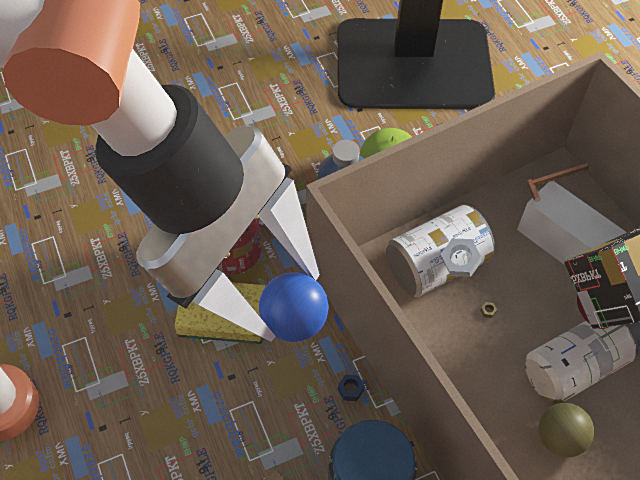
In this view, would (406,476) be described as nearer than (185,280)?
No

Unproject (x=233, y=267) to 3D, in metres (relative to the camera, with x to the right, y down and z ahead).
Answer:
(-0.103, 0.033, 1.000)

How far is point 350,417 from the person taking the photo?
0.93 metres

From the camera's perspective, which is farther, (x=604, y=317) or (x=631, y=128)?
(x=631, y=128)

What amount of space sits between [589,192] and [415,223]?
0.769ft

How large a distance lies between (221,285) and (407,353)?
0.29m

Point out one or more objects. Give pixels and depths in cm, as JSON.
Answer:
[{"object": "nut", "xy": [352, 380], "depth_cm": 94.0}, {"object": "hex key", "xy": [551, 178], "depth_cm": 100.8}]

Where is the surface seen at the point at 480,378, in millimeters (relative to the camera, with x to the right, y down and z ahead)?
(182, 157, 948)

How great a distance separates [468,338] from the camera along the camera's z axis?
975 mm

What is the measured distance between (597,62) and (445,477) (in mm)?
511

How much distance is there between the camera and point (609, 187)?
3.523ft

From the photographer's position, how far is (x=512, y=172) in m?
1.10

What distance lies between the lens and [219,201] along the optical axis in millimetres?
525

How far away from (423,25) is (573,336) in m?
0.48

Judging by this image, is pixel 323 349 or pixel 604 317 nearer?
pixel 604 317

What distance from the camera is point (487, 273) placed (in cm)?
102.1

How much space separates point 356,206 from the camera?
957 millimetres

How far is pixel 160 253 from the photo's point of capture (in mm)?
538
